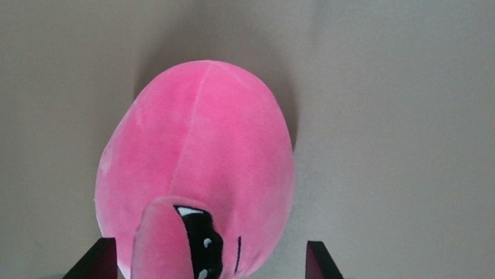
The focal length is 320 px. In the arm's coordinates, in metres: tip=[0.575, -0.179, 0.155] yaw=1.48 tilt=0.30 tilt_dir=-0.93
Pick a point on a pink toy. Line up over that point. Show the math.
Pink toy: at (195, 185)
Going straight down, the gripper lands at: (211, 260)
Error right in the picture ≈ -0.010 m
Error up in the picture ≈ 0.037 m
Picture right, in the arm's axes = (cos(yaw), sin(yaw)) = (cos(1.48), sin(1.48)) = (0.091, 0.996)
Picture up, in the arm's axes = (-sin(yaw), cos(yaw)) = (-0.996, 0.091)
Move = error right × picture right + error up × picture up = -0.010 × (0.091, 0.996) + 0.037 × (-0.996, 0.091) = (-0.038, -0.007) m
Goal = tip + move = (0.575, -0.179) + (-0.038, -0.007) = (0.537, -0.186) m
Distance to move = √((-0.038)² + (-0.007)²) = 0.039 m
Lined up to begin with (within 0.02 m)? 0.039 ≥ 0.02, so no
